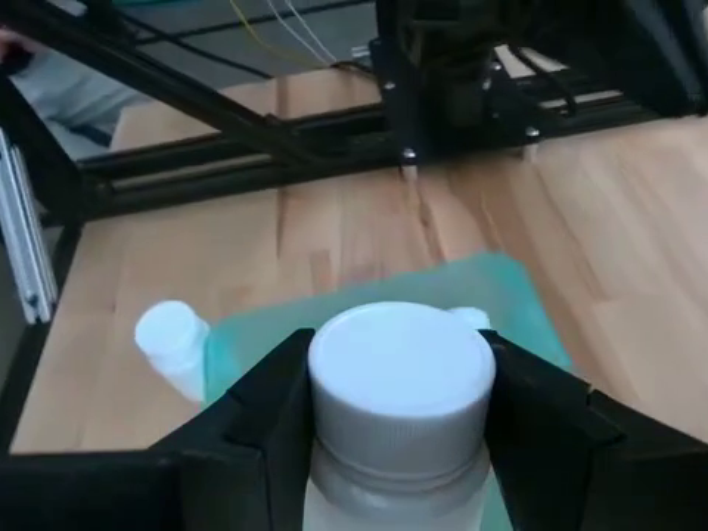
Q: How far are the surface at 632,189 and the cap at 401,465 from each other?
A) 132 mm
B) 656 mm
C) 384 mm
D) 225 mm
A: C
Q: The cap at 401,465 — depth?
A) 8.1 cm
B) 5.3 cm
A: A
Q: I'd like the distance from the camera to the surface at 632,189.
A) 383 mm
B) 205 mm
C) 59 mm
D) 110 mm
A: A
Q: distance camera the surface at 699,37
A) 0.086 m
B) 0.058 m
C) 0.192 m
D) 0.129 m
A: C
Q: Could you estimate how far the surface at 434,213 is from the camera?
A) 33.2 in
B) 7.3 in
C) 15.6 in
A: C
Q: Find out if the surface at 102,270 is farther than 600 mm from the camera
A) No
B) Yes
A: A
